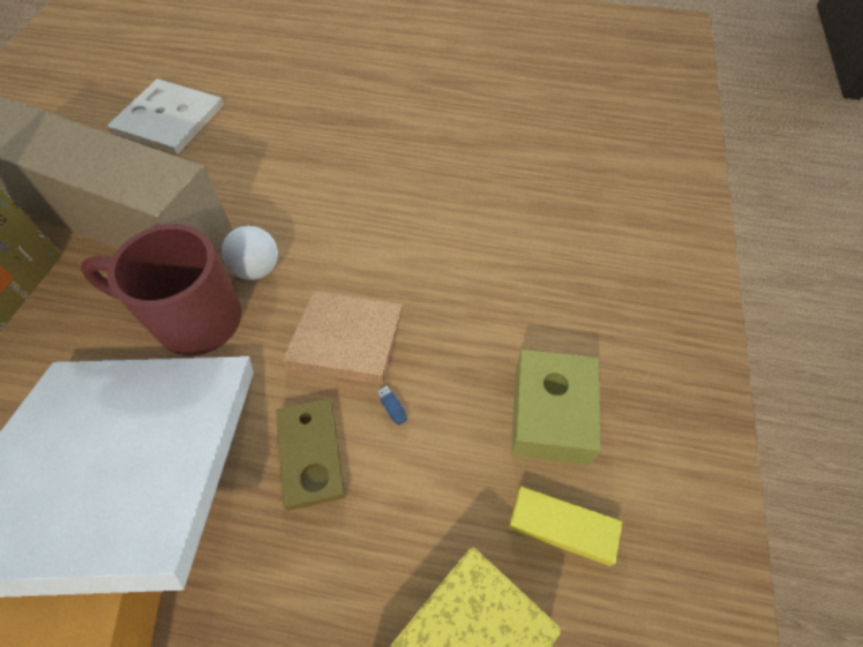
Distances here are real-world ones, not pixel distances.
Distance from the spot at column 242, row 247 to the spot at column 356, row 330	10.8 centimeters
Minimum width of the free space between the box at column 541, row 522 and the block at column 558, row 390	2.4 centimeters
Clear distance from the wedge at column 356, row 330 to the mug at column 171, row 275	4.8 centimeters
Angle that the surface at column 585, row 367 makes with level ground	0 degrees
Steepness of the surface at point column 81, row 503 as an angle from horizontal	21 degrees
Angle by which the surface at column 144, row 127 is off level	0 degrees
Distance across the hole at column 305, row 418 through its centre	0.9 centimeters
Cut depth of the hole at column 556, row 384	1.4 centimeters
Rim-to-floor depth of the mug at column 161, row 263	6.4 centimeters
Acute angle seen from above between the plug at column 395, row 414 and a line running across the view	59 degrees
